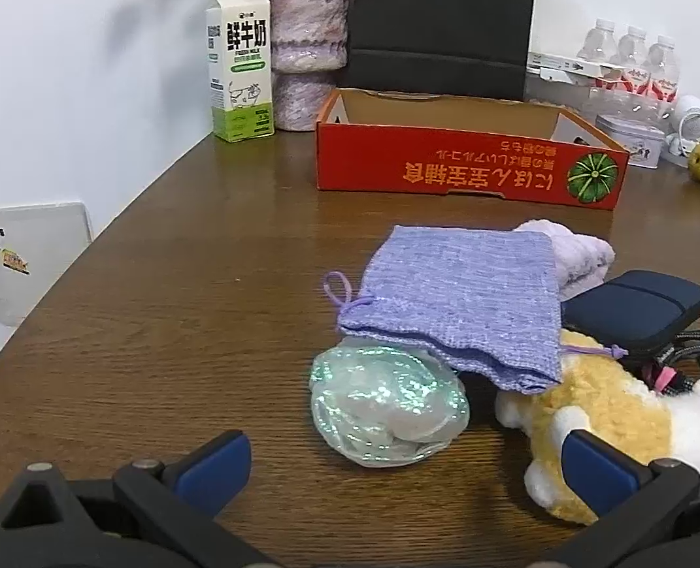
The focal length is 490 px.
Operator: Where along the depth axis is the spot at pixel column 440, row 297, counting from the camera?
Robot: approximately 21.0 cm
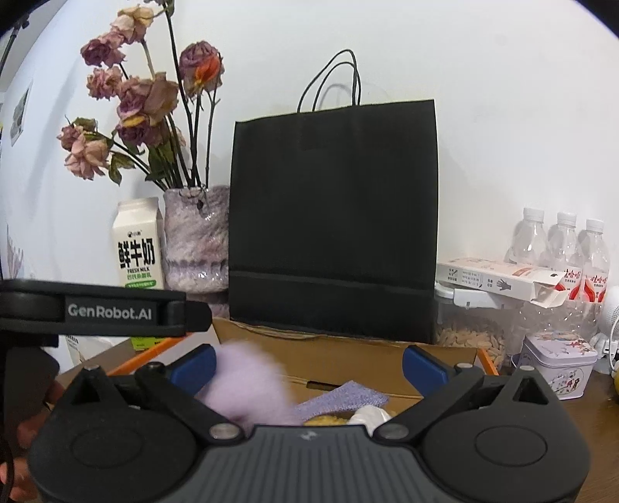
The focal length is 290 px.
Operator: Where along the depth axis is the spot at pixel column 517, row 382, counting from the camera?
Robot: approximately 6.8 cm
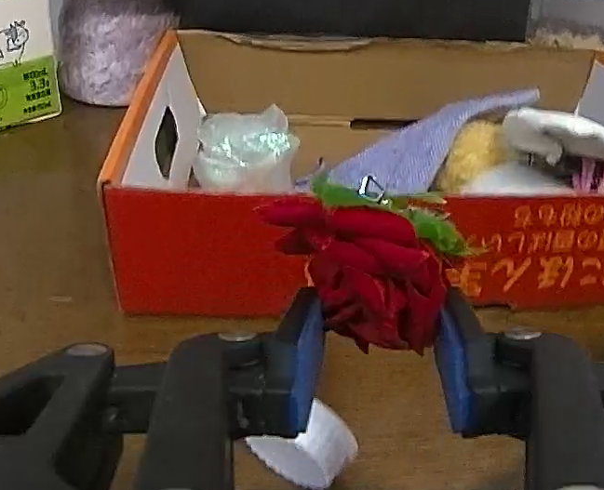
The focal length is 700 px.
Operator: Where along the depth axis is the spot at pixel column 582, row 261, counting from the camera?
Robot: approximately 31.4 cm
